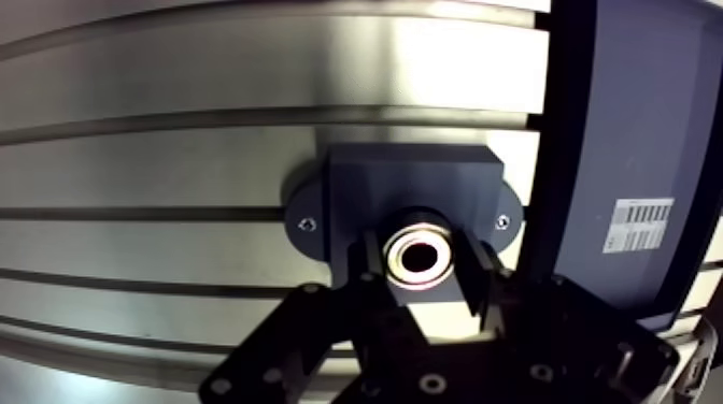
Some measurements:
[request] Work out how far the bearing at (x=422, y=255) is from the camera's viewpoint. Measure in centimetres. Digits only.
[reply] 17.5
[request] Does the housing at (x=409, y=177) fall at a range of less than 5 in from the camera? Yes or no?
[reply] No.
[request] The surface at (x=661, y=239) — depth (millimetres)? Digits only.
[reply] 208
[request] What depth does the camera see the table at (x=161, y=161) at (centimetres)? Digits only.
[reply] 18.9
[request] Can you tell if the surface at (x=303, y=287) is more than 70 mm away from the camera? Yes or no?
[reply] Yes.
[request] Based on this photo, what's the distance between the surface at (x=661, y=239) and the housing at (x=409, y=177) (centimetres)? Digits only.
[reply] 18.4
